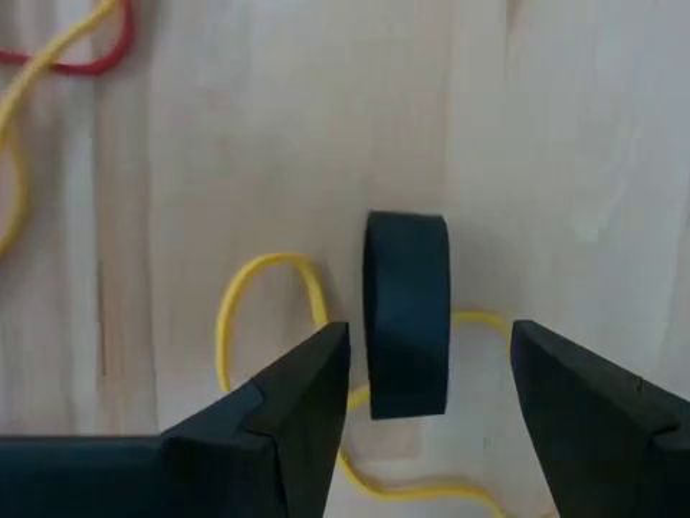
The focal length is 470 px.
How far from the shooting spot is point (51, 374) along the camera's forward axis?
123mm

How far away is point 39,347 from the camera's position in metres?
0.122

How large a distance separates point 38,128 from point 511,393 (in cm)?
14.7

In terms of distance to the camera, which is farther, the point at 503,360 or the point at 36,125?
the point at 503,360

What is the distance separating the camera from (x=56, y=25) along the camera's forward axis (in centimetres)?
11.2

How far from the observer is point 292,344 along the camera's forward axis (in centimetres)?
13.2

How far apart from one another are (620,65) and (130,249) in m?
0.149

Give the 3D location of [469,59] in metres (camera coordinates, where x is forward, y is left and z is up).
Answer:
(0.127, -0.035, 0.056)

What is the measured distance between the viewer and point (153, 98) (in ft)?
0.384

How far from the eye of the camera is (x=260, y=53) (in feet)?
0.391

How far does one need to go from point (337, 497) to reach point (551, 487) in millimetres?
77

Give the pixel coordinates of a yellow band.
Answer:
(226,320)

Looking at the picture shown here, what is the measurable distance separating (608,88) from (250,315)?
126 millimetres

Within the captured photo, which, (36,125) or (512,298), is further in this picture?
(512,298)

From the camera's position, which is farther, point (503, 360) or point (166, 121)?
point (503, 360)

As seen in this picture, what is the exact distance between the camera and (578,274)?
14.3 cm

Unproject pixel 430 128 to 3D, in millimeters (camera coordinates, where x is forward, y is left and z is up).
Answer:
(128, -24, 36)

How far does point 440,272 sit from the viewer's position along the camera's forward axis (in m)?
0.115

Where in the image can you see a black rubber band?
(406,331)
